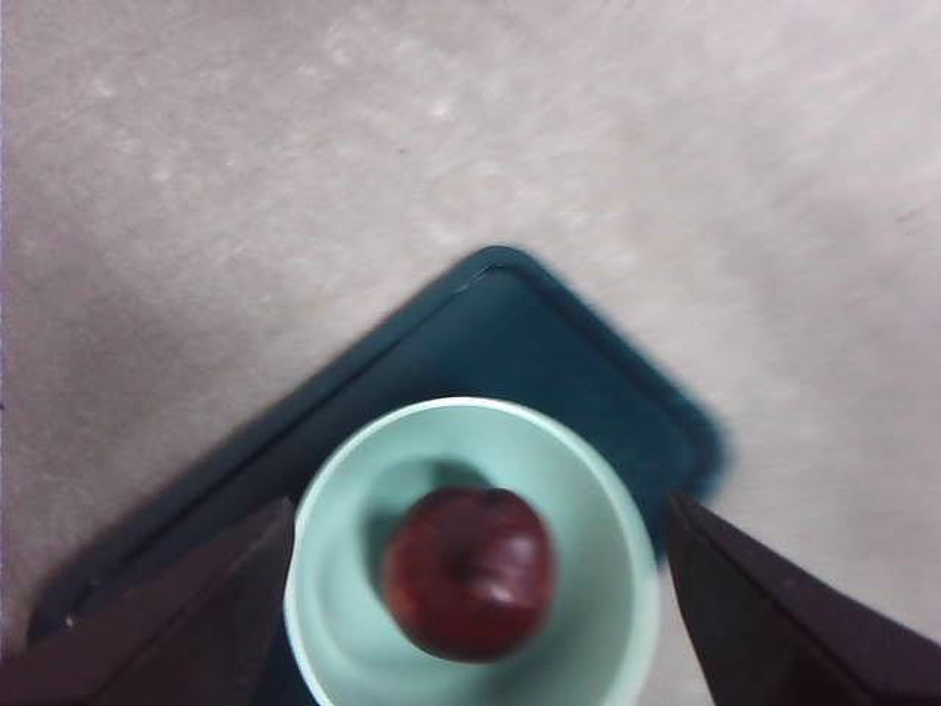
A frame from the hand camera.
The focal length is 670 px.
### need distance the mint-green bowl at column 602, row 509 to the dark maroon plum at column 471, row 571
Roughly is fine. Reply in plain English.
The straight-line distance between the mint-green bowl and the dark maroon plum is 57mm.

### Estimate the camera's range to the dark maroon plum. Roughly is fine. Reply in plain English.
The depth at the dark maroon plum is 227mm.

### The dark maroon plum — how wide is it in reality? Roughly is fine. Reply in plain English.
Width-wise, the dark maroon plum comes in at 63mm.

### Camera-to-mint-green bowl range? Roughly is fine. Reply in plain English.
In camera coordinates, the mint-green bowl has a depth of 253mm.

